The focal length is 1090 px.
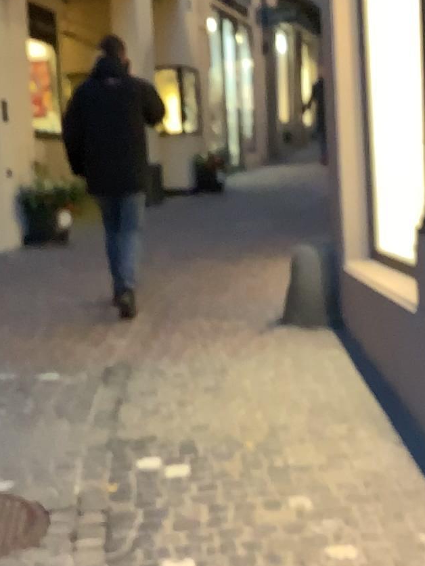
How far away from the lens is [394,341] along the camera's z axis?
4.50m

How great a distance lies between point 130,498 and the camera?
144 inches

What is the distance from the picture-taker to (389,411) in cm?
436

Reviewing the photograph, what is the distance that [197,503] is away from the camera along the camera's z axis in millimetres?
3584

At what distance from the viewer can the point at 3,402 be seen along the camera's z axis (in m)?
4.80

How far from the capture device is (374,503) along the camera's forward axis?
3467 mm
